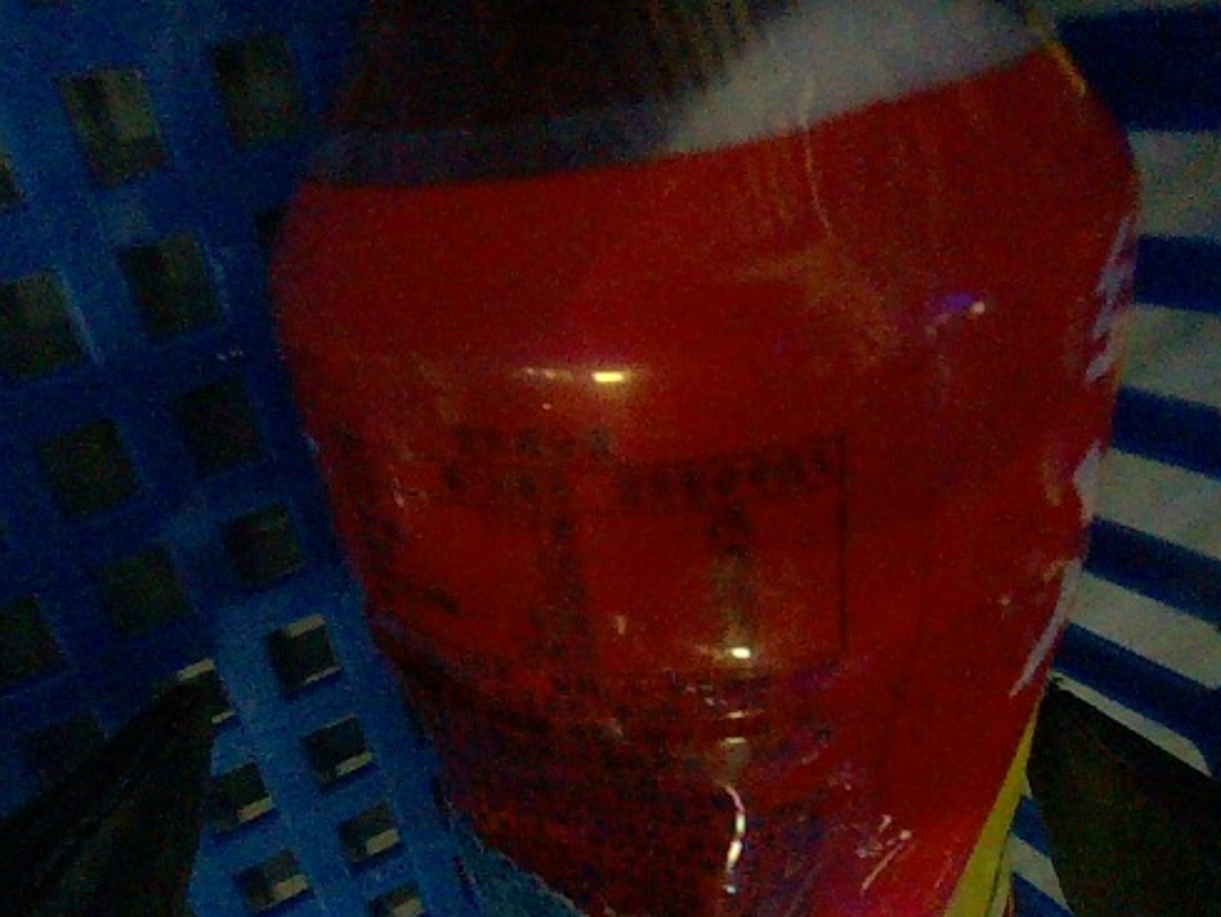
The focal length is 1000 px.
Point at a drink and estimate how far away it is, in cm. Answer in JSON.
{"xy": [701, 514], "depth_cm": 6.1}
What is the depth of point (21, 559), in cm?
9.4
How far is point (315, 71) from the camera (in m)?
0.090
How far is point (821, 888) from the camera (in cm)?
7.7
